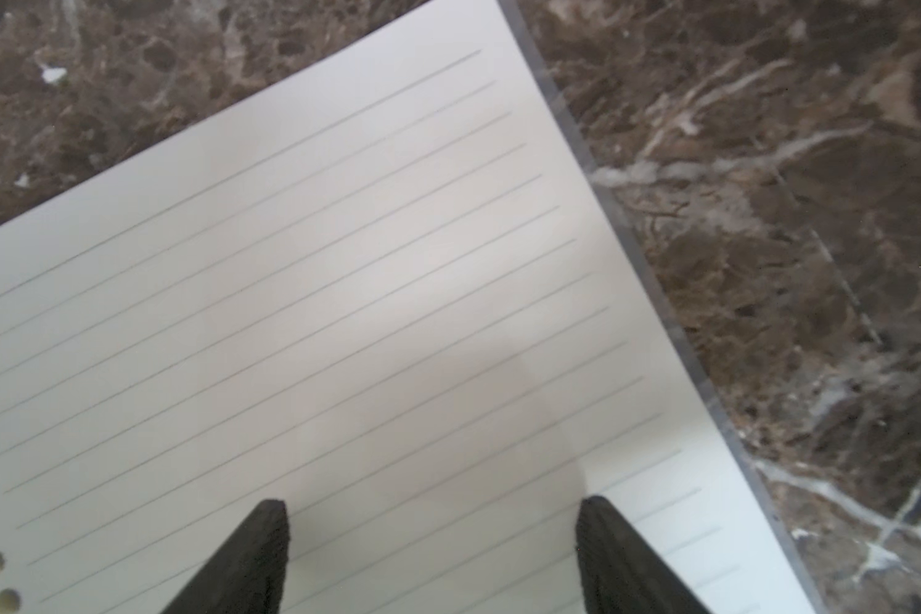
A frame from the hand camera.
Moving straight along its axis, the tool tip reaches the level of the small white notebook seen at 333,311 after 3.4 centimetres.
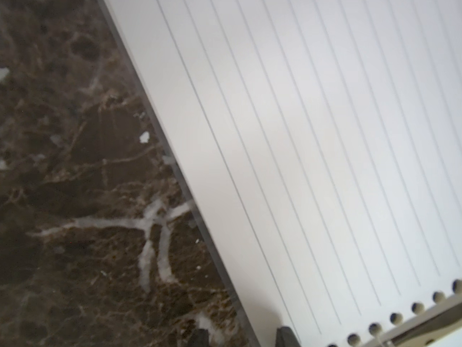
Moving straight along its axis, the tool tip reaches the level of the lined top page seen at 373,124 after 3.4 centimetres.
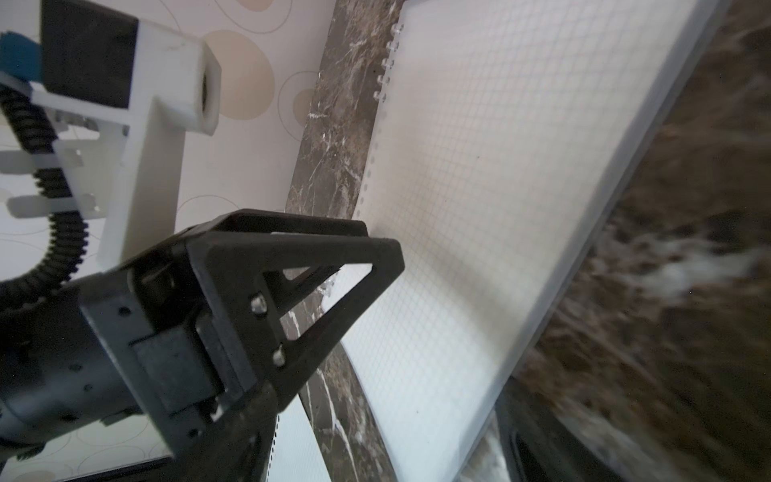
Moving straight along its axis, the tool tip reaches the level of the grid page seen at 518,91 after 6.0 centimetres.
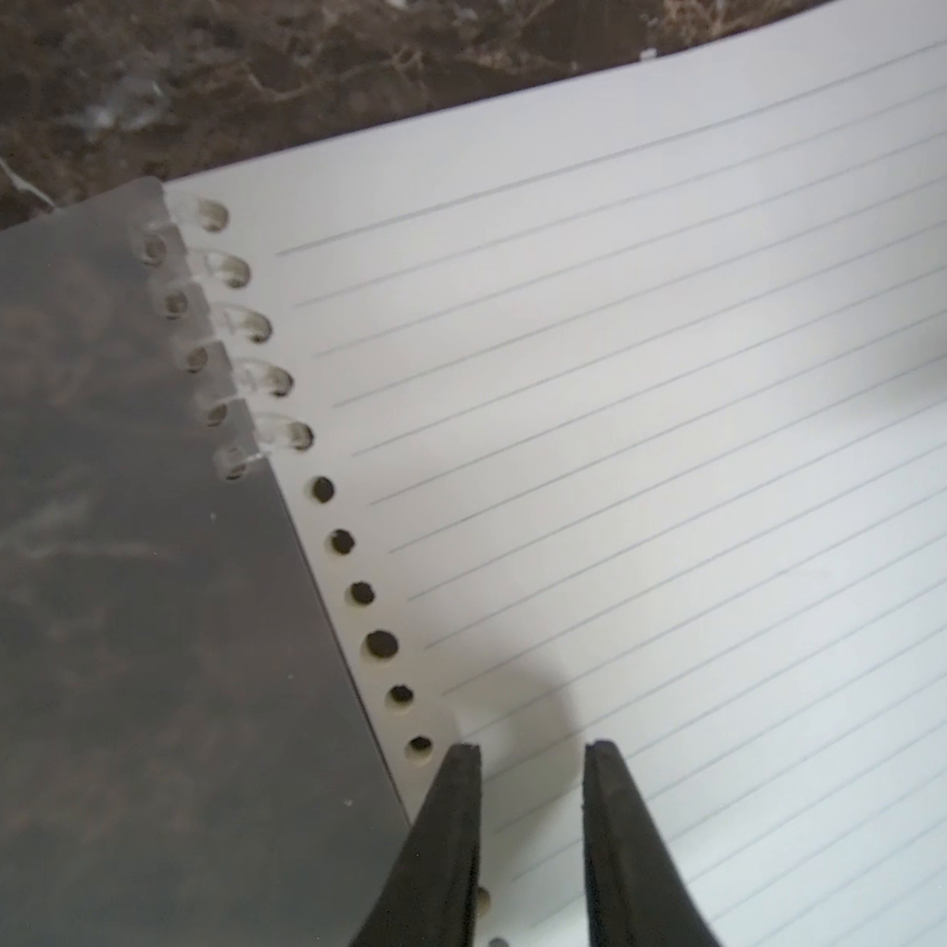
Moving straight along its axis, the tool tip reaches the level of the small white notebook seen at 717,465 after 3.7 centimetres.
